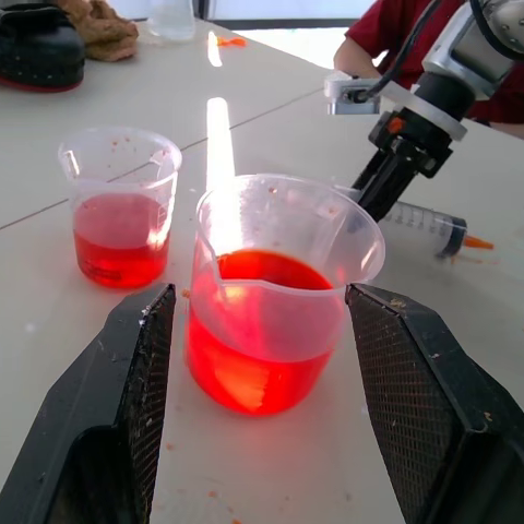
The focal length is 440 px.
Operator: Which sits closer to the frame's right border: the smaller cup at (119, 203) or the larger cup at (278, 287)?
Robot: the larger cup
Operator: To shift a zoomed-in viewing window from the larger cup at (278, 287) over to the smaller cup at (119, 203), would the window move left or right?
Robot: left
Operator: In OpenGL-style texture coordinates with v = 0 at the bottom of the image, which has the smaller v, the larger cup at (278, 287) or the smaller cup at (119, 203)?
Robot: the larger cup
